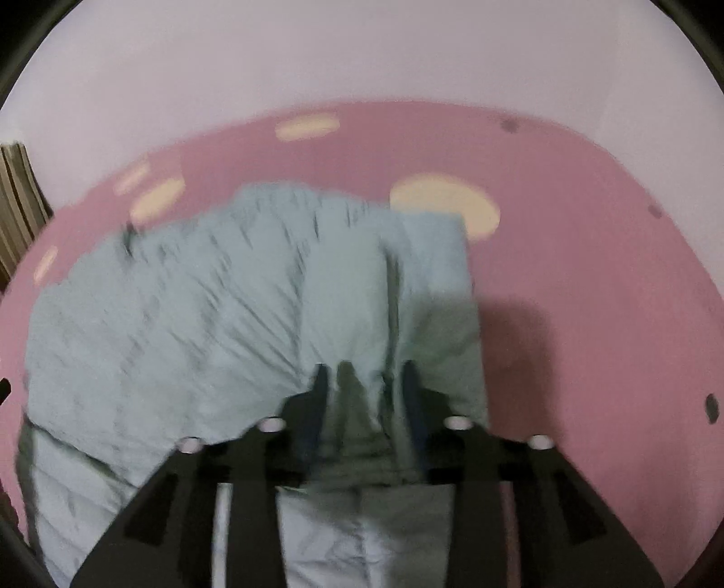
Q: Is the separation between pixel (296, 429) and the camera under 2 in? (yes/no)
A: No.
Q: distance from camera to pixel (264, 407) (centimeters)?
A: Approximately 13 cm.
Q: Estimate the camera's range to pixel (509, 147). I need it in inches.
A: Approximately 13 in.
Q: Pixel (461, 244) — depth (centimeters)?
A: Approximately 17 cm.
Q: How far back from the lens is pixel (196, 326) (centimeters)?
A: Approximately 16 cm.
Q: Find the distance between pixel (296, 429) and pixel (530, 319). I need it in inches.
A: Approximately 7 in.
